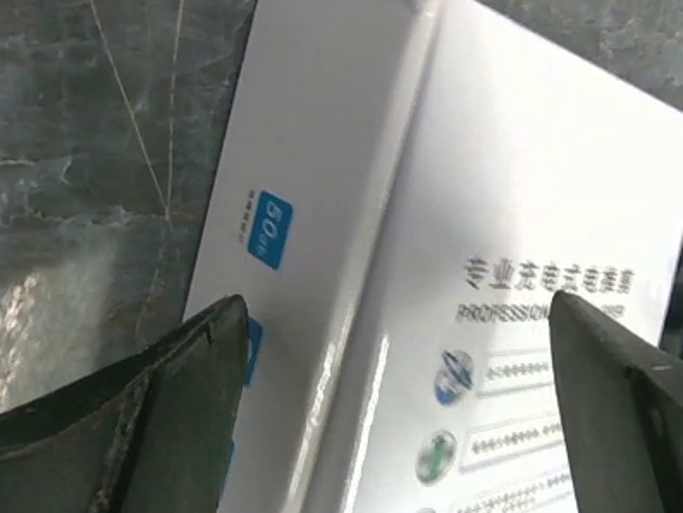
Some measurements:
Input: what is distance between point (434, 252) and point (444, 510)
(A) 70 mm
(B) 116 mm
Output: (A)
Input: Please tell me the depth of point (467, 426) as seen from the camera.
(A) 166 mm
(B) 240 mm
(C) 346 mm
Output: (A)
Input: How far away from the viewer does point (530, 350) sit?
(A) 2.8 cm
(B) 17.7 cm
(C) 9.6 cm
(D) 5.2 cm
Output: (B)
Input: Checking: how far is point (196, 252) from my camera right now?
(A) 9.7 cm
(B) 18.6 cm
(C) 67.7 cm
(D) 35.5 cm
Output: (B)
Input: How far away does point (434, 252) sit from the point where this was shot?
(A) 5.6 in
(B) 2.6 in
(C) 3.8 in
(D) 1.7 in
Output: (A)
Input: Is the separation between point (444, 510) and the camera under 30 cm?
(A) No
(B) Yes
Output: (B)
